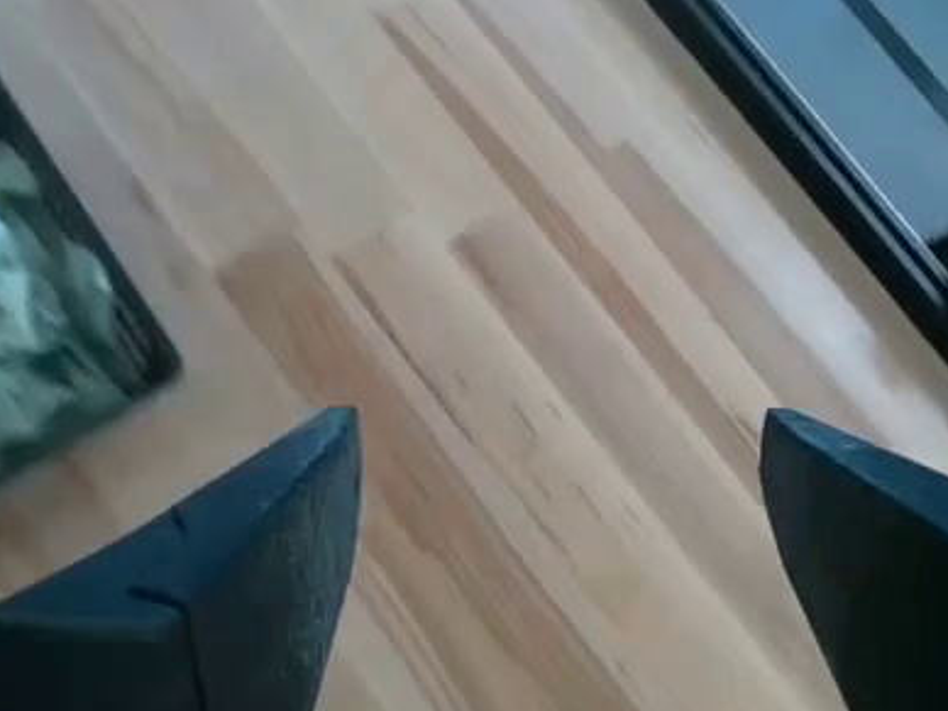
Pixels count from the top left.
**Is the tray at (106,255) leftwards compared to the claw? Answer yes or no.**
yes

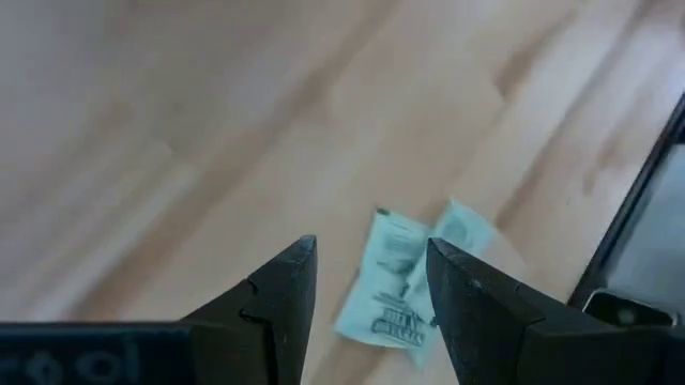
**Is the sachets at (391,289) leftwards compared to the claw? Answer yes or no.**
no

